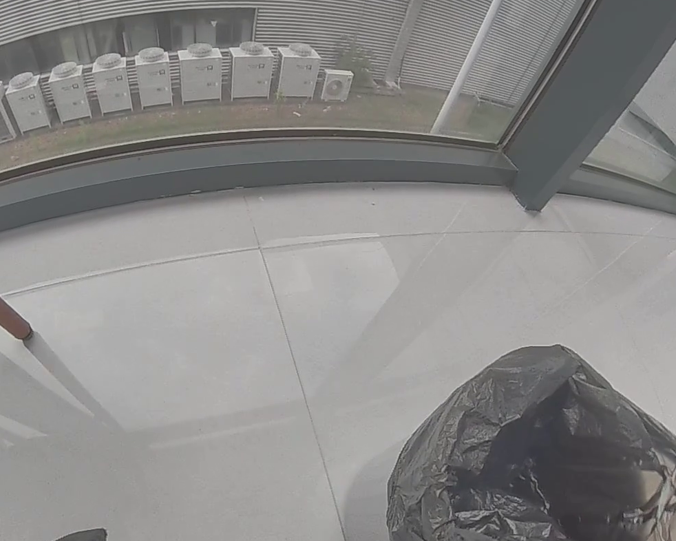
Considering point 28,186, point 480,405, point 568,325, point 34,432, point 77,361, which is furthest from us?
point 568,325

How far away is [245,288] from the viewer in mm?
488

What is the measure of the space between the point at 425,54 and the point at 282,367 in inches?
22.81

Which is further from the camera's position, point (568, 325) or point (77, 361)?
point (568, 325)

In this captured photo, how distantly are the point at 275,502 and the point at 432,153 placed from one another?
0.68 metres

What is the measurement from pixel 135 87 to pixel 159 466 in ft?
1.73

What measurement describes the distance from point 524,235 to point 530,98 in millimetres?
305

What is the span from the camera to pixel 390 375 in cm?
47.2

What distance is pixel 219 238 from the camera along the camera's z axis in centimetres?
53.0

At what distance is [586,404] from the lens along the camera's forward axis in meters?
0.25

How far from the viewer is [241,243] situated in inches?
21.03

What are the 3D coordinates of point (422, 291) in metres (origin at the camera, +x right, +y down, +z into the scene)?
(0.134, 0.031, 0.577)

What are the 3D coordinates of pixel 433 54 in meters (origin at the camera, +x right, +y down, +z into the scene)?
(0.176, -0.384, 0.614)

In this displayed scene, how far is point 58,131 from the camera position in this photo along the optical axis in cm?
44.6

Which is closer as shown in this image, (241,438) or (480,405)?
(480,405)

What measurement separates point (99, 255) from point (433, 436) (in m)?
0.50

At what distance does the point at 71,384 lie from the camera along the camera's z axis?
1.112ft

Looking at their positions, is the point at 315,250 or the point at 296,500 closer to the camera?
the point at 296,500

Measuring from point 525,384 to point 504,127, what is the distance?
75.6cm

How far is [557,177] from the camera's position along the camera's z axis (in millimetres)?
760

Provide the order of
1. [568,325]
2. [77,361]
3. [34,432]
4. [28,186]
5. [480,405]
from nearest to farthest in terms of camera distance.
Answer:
1. [480,405]
2. [34,432]
3. [77,361]
4. [28,186]
5. [568,325]

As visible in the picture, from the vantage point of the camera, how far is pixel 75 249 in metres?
0.45

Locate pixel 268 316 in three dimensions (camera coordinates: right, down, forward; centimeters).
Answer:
(-9.2, 6.1, 47.2)
